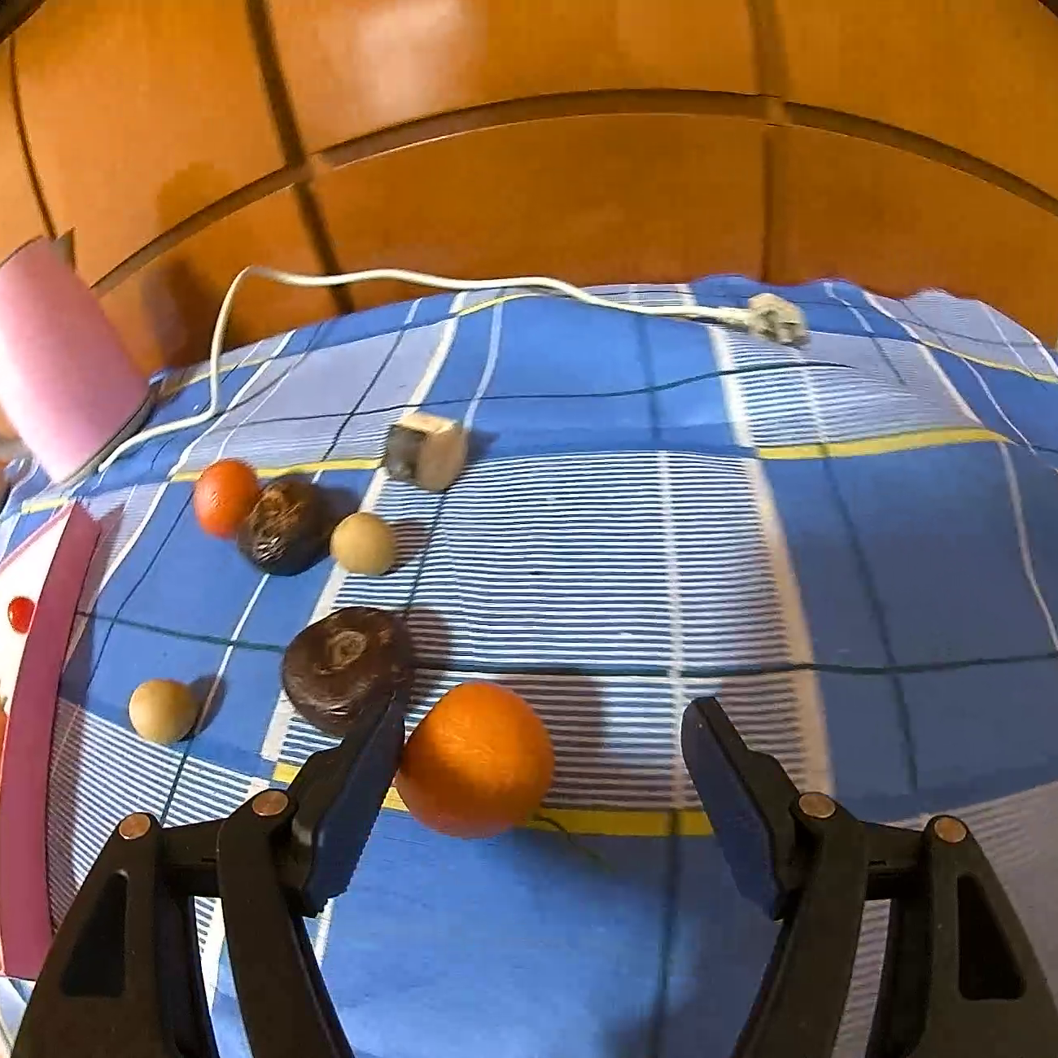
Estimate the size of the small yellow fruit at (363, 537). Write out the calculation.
Real size ≈ 2.4 cm
Opposite edges: (363, 511), (363, 574)
Size in pixels = 574 - 511 = 63 px
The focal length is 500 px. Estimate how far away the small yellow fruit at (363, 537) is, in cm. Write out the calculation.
Depth = focal length * real size / size in pixels = 500 * 2.4 / 63 = 19.0 cm
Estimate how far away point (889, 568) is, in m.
0.156
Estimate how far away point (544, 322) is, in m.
0.283
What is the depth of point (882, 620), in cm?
14.4
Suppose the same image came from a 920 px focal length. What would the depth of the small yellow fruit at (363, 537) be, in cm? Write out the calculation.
Depth = focal length * real size / size in pixels = 920 * 2.4 / 63 = 35.0 cm
